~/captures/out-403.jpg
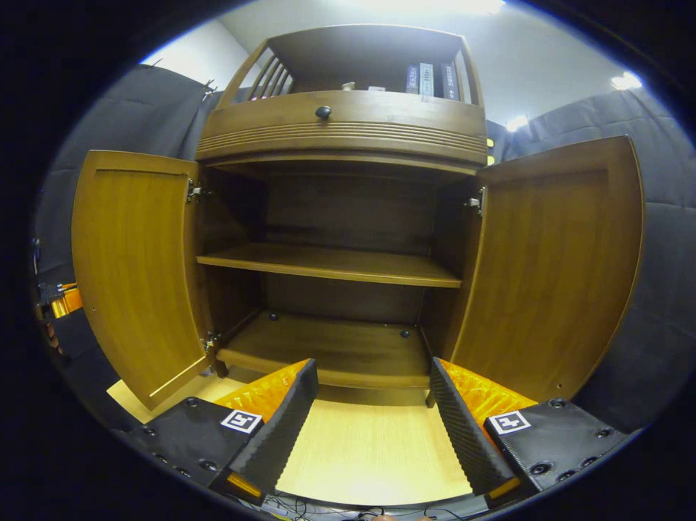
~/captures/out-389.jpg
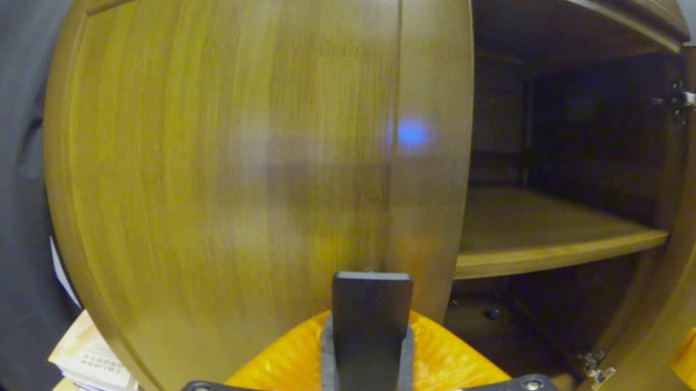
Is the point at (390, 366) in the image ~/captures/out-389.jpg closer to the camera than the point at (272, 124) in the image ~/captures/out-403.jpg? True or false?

True

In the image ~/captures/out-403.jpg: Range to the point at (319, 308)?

Approx. 75.1cm

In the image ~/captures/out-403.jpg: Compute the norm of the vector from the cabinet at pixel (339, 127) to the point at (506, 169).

Approx. 25.7cm

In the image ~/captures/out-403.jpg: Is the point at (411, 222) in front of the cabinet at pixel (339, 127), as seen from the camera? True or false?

False

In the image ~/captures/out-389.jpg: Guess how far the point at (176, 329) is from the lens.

Approx. 15.3cm

